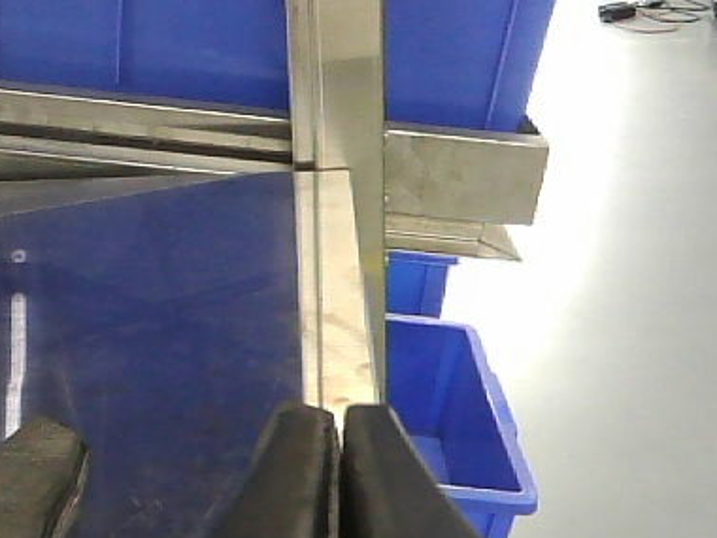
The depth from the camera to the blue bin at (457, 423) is 124.7 centimetres.
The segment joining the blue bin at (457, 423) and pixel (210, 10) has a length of 72.9 centimetres.
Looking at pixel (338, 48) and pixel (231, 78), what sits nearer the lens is pixel (338, 48).
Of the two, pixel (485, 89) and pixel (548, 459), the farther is pixel (548, 459).
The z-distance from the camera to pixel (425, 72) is 72.1 centimetres.
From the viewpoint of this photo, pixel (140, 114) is 67.0 centimetres away.
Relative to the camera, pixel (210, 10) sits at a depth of 68.5 centimetres.
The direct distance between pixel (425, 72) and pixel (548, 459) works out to 107.6 centimetres.
